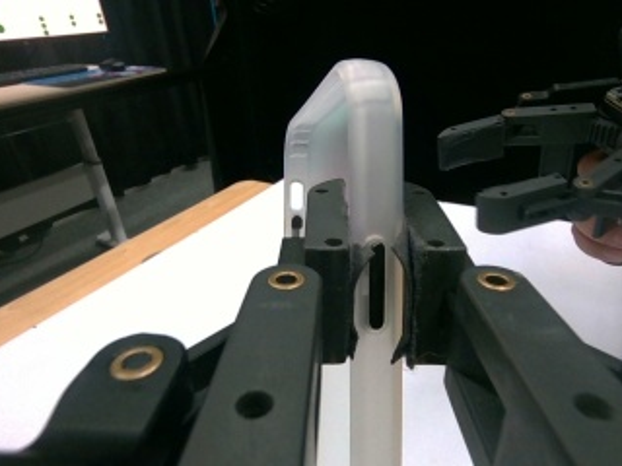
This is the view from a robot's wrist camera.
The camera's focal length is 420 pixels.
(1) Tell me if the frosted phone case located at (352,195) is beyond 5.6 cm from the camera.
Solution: yes
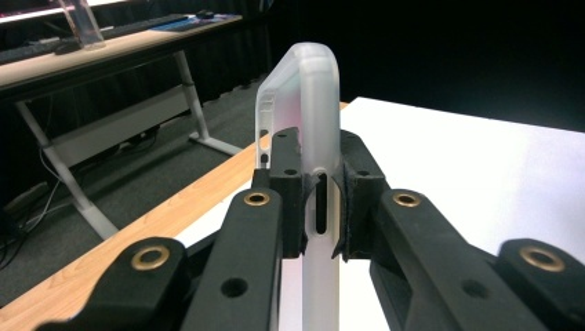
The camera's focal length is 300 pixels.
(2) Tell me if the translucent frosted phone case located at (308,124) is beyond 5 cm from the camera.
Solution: yes
